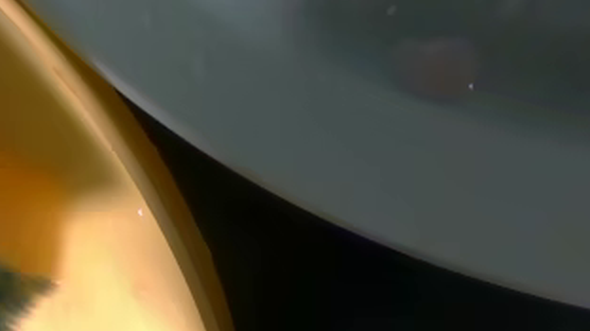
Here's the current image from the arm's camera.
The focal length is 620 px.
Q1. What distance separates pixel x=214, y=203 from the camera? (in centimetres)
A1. about 9.1 cm

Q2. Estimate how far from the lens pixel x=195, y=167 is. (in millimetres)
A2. about 91 mm

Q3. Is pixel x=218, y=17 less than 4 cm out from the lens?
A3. no

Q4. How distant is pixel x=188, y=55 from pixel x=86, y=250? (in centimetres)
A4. about 3.9 cm

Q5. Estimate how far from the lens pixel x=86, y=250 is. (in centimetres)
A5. about 10.0 cm

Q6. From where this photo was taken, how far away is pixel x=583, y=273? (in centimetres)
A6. about 8.3 cm

